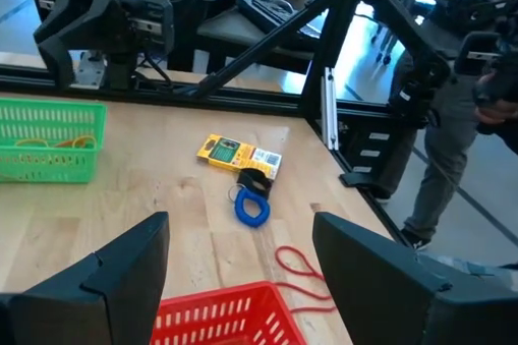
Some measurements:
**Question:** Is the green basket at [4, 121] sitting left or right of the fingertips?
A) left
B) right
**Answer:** A)

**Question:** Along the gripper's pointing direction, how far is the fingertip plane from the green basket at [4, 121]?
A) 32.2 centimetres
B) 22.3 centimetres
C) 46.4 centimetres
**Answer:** A)

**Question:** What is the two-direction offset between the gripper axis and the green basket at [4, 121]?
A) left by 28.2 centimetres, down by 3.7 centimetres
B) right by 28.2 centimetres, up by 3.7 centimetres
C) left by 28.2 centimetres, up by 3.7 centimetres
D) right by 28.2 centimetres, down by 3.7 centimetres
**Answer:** A)

